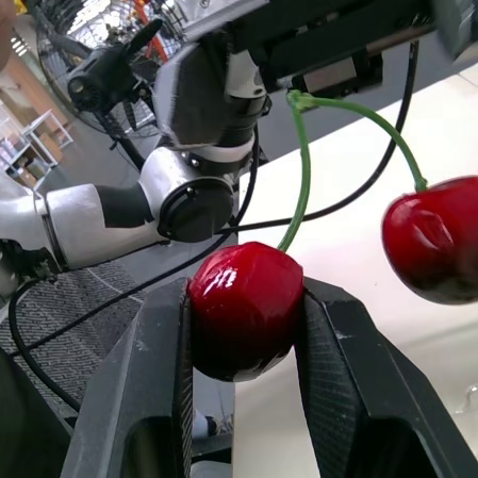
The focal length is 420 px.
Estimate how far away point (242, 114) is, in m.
0.28
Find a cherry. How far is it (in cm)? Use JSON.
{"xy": [245, 292], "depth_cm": 8.2}
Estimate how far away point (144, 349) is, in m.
0.07
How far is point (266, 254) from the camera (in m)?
0.09
